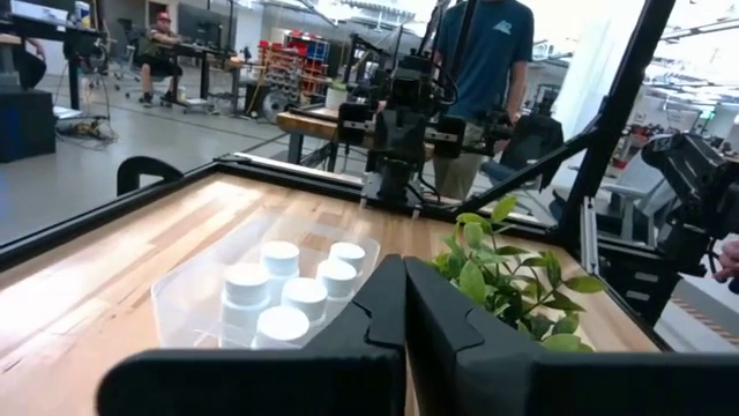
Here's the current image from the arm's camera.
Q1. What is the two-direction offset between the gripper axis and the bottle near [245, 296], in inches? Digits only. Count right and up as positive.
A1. [-4.4, -4.3]

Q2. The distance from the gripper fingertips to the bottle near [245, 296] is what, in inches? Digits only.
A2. 8.8

